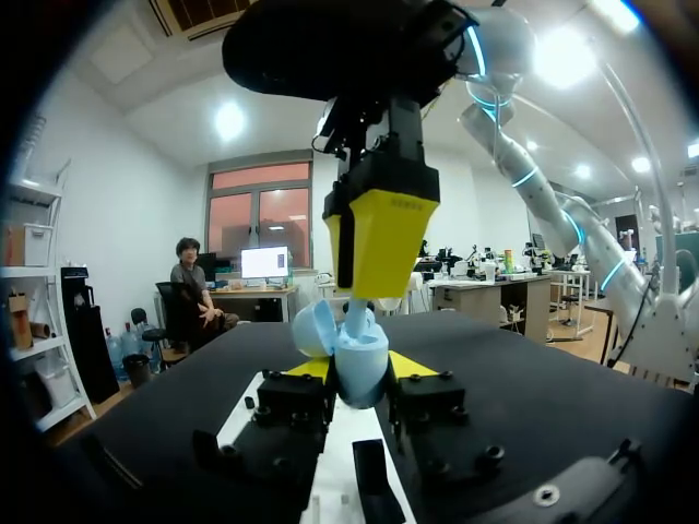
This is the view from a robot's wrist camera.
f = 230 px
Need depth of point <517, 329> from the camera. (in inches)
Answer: 58.8in
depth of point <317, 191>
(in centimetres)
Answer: 274.0cm
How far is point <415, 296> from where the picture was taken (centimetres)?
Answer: 236.4cm
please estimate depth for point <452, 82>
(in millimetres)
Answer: 1412mm
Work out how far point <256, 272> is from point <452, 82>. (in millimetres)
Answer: 2641mm
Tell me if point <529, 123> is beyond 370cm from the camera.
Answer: no
